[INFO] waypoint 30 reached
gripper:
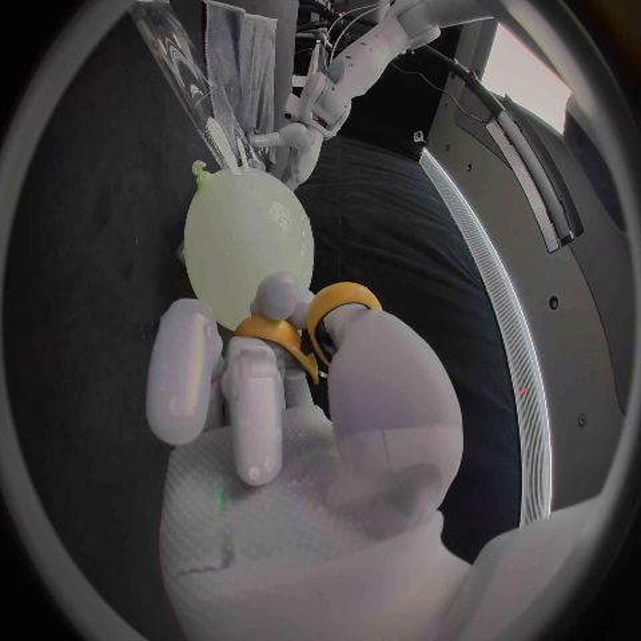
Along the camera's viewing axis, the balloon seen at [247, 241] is 151 mm out.
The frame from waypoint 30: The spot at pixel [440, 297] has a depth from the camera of 1020 mm.
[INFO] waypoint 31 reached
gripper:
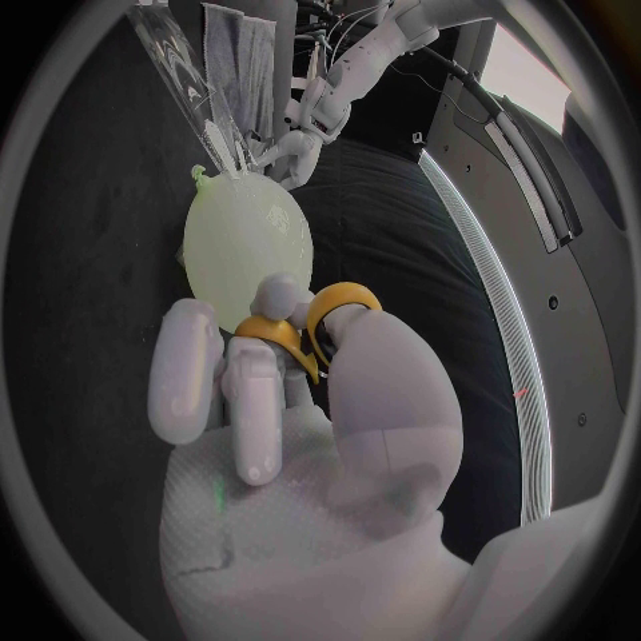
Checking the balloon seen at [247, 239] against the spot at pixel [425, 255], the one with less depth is the balloon seen at [247, 239].
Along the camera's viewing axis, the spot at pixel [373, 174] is 1577 mm out.
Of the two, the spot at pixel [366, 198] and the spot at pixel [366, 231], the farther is the spot at pixel [366, 198].
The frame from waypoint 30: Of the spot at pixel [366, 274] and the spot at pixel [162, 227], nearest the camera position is the spot at pixel [162, 227].
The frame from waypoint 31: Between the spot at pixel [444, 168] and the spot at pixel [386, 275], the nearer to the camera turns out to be the spot at pixel [386, 275].
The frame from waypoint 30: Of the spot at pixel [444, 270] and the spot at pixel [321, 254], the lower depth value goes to the spot at pixel [321, 254].
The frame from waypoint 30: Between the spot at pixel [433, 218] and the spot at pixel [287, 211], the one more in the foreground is the spot at pixel [287, 211].
